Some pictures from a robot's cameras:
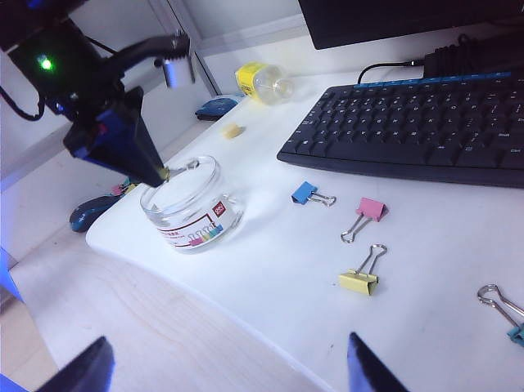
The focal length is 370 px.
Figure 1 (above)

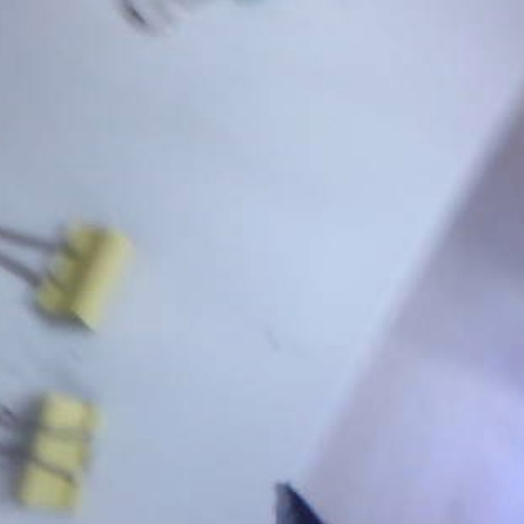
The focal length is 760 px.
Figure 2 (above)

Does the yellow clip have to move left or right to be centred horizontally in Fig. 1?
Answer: left
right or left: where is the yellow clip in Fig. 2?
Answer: left
